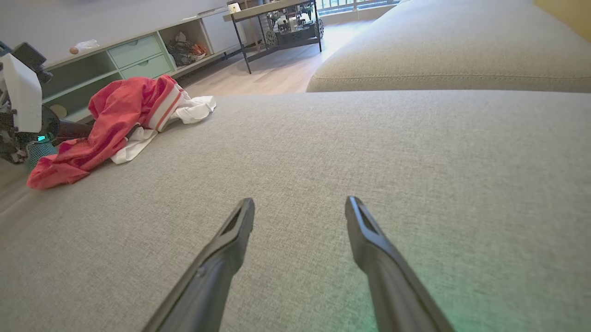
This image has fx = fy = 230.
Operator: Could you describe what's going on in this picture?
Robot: Two dark gripper fingers reach out over a wide grey fabric surface that looks like part of a sofa. A crumpled heap of red and white cloth lies near its edge on the left, beside some robotic-looking equipment. Behind it are a low cabinet with pale green drawers, a table with dark legs and a light wooden floor.
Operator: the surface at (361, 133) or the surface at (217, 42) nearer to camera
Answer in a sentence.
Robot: The nearer one is the surface at (361, 133).
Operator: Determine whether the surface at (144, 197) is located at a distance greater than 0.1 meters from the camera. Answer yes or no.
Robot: yes
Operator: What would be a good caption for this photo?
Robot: A robot gripper hovers over a grey couch in a living room, with crumpled red and white fabric off to the side.
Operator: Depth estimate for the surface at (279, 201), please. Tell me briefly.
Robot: Around 0.150 meters.
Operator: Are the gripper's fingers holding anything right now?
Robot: No, they're empty.
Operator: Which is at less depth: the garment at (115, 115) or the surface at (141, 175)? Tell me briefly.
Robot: Looks like the surface at (141, 175).
